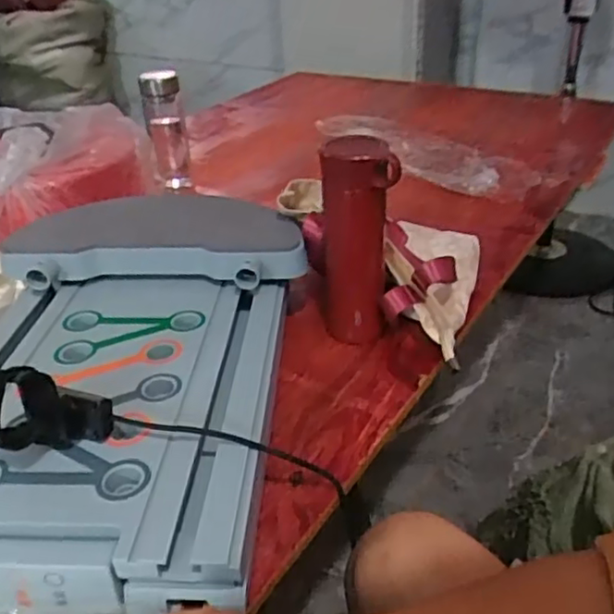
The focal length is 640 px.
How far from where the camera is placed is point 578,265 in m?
2.026

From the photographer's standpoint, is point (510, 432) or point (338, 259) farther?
point (510, 432)

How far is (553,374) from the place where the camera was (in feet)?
5.277

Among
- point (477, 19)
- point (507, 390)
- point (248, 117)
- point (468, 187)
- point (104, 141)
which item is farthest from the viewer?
point (477, 19)

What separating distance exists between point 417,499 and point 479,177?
0.628 m

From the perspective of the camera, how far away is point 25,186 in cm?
88.5

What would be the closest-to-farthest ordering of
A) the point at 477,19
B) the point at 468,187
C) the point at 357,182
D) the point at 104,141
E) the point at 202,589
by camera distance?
the point at 202,589 < the point at 357,182 < the point at 104,141 < the point at 468,187 < the point at 477,19

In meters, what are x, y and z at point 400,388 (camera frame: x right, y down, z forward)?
(0.096, 0.084, 0.657)

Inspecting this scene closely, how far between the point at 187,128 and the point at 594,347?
1.226m

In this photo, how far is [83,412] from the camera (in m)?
0.504

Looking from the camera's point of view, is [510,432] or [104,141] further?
[510,432]

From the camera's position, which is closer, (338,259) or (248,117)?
(338,259)

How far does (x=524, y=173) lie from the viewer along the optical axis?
45.02 inches

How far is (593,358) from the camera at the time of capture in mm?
1662

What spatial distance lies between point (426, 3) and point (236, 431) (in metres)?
2.117

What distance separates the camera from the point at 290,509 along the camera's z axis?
0.527 metres

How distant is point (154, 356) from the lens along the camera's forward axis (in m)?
0.609

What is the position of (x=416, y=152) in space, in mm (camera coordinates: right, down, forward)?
(220, -311, 1285)

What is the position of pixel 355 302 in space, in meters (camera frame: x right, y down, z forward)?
(0.054, -0.005, 0.707)

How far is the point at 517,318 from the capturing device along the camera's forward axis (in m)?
1.808

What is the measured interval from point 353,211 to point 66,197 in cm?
47.8

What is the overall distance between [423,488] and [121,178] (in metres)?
0.822

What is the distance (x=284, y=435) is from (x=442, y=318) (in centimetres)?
22.0
